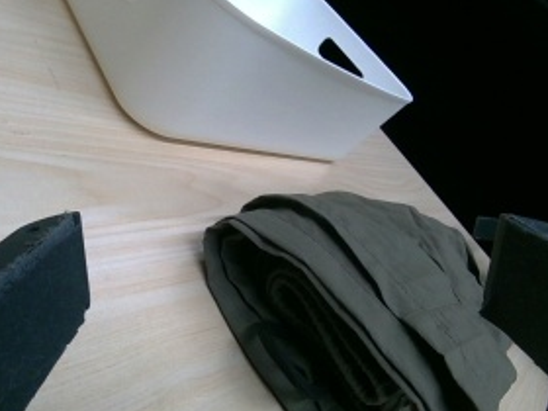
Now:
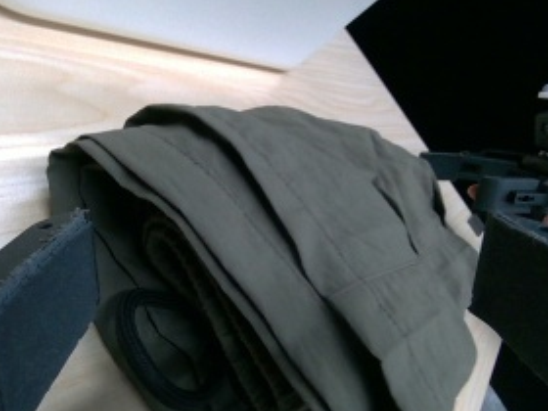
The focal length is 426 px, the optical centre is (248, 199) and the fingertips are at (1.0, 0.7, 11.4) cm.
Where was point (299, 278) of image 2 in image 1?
[381, 306]
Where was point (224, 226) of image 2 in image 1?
[331, 272]
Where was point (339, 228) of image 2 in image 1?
[402, 275]
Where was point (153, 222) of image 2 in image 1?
[278, 272]
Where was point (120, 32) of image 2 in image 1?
[221, 143]
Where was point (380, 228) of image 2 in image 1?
[430, 276]
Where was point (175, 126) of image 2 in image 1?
[282, 208]
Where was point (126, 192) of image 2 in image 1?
[262, 253]
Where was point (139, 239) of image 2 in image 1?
[263, 286]
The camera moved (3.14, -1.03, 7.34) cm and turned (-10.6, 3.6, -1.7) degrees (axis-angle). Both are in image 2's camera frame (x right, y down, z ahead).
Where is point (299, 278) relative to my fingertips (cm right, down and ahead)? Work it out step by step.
Match in image 1: (381, 306)
Lens distortion: small
Without the rotation = (381, 306) rotated by (10.6, -3.6, 1.7) degrees = (347, 227)
Disparity in y = 227 - 278 = -51 px
Pixels from centre = 227 - 199 = 28 px
Depth = (focal length · move down - pixels from centre · move ahead) / disparity = (426 · (-1.03) - 28 · 7.34) / (-51) = (-438.78 - 205.52) / (-51) = -644.3 / (-51) = 12.6 cm
Right of the camera = (x - centre x) · depth / focal length = (299 - 248) · 12.6 / 426 = 1.5 cm
Down from the camera = (y - centre y) · depth / focal length = (278 - 199) · 12.6 / 426 = 2.3 cm
From the fingertips = (right, down, depth) - fingertips = (1.5, 2.3, 12.6) - (1.0, 0.7, 11.4) = (0.5, 1.6, 1.2) cm
Between the fingers? no
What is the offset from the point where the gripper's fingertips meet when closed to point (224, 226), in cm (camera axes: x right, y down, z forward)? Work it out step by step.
Match in image 1: (331, 272)
Lens distortion: small
Without the rotation = (331, 272) rotated by (10.6, -3.6, 1.7) degrees = (301, 194)
Disparity in x = 301 - 224 = 77 px
Pixels from centre = 301 - 248 = 53 px
Depth = (focal length · move right - pixels from centre · move ahead) / disparity = (426 · 3.14 - 53 · 7.34) / 77 = (1337.64 - 389.02) / 77 = 948.62 / 77 = 12.3 cm
Right of the camera = (x - centre x) · depth / focal length = (224 - 248) · 12.3 / 426 = -0.7 cm
Down from the camera = (y - centre y) · depth / focal length = (226 - 199) · 12.3 / 426 = 0.8 cm
From the fingertips = (right, down, depth) - fingertips = (-0.7, 0.8, 12.3) - (1.0, 0.7, 11.4) = (-1.7, 0.1, 0.9) cm
Between the fingers? maybe
